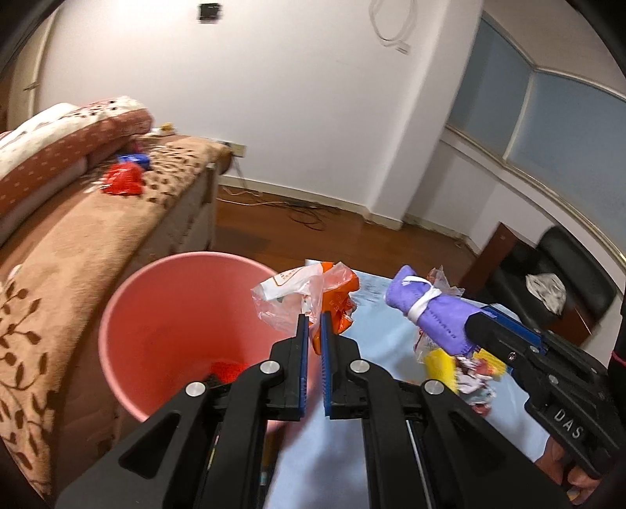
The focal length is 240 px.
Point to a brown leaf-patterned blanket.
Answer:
(79, 243)

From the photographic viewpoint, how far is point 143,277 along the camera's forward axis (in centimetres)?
22.9

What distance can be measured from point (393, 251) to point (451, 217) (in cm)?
101.2

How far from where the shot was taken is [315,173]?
1672 mm

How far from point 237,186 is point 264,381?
1.76 metres

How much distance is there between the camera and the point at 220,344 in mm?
360

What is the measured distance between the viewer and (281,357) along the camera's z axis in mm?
90

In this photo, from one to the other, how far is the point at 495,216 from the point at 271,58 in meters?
2.37

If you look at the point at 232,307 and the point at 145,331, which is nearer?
the point at 145,331

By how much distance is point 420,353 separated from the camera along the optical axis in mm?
259

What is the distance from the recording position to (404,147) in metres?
1.46

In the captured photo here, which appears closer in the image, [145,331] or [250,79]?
[145,331]

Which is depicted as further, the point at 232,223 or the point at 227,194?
the point at 227,194

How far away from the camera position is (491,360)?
28.5cm

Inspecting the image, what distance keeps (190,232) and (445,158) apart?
6.486ft

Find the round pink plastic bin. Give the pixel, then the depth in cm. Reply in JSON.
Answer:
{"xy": [129, 297], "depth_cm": 20.9}

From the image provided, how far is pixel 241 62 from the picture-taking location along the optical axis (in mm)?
1115

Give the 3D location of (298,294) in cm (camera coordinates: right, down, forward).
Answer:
(-0.8, 2.1, 13.4)

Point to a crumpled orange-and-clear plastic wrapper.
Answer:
(310, 289)

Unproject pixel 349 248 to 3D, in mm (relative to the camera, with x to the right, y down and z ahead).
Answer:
(219, -58, 1466)
